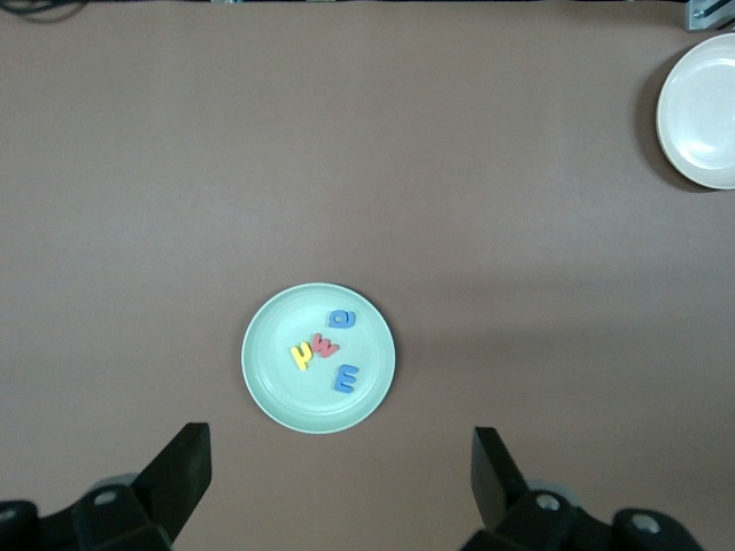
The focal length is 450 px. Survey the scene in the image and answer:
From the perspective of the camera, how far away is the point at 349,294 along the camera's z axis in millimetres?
581

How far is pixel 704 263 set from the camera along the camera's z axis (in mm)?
618

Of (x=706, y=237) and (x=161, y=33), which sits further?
(x=706, y=237)

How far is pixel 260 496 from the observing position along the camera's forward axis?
0.61 m

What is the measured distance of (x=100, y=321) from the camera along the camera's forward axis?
59.1 cm

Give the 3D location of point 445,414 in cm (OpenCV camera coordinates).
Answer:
(10.3, 18.7, 61.7)

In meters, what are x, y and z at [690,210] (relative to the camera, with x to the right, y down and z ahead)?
(0.444, -0.097, 0.613)

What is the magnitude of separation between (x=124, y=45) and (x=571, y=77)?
1.939 ft

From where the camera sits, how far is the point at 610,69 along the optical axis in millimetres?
597

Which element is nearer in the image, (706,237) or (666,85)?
(666,85)

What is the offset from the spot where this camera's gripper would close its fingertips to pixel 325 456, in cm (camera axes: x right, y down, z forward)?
(-5.3, 18.1, 45.0)

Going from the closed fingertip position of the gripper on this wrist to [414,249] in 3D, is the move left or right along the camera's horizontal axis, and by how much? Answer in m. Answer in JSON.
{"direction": "right", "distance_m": 0.068}

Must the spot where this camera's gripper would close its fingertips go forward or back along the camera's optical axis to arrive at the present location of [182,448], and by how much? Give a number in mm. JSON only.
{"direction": "back", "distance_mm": 35}

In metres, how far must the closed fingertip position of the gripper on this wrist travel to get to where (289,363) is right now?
0.45

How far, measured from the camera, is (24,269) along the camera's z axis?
22.96 inches

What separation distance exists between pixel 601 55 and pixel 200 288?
624mm

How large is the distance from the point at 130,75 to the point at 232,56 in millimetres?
135

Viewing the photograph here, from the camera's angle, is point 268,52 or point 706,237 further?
point 706,237

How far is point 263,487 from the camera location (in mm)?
614

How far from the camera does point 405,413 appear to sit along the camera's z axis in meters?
0.61

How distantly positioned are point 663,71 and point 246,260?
620 millimetres

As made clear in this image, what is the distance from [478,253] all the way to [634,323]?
0.801 ft

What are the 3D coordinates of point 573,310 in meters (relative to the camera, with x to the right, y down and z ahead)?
(0.281, 0.042, 0.615)

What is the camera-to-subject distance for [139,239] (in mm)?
587

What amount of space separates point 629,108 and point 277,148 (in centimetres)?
48.1
